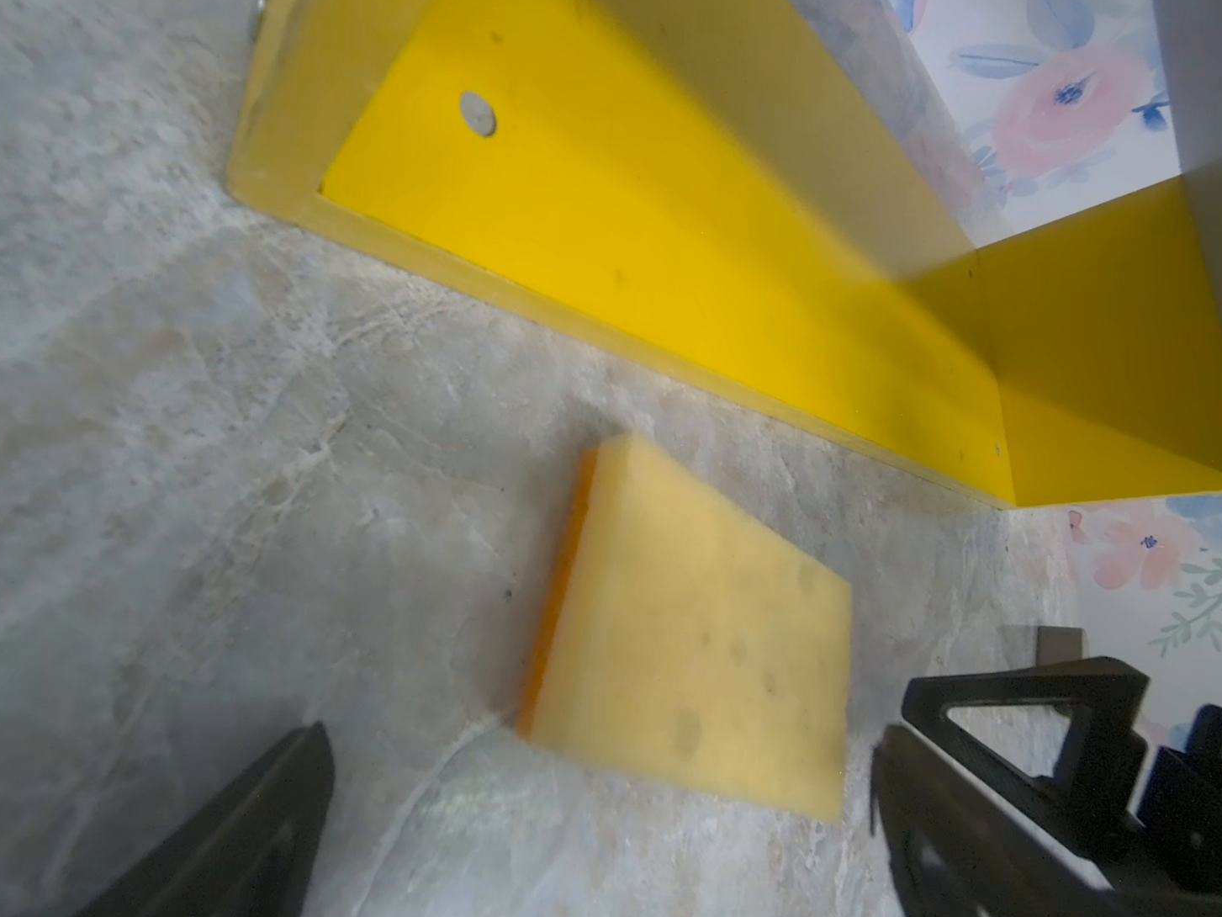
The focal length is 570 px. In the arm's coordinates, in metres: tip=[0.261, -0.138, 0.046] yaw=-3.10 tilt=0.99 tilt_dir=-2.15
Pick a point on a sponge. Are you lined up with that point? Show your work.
Sponge: at (699, 657)
Spot straight below the gripper: (478, 728)
Offset right in the picture ≈ 0.050 m
Offset up in the picture ≈ 0.012 m
Picture right, in the arm's axes = (cos(yaw), sin(yaw)) = (cos(-3.10), sin(-3.10)) = (-0.999, -0.042)
Picture up, in the arm's axes = (-sin(yaw), cos(yaw)) = (0.042, -0.999)
Move = offset right * picture right + offset up * picture up = 0.050 * (-0.999, -0.042) + 0.012 * (0.042, -0.999) = (-0.049, -0.014) m
Goal = tip + move = (0.261, -0.138) + (-0.049, -0.014) = (0.212, -0.152) m
Distance to move = sqrt((-0.049)^2 + (-0.014)^2) = 0.051 m
Lined up (within 0.02 m)? 0.051 >= 0.02, so no
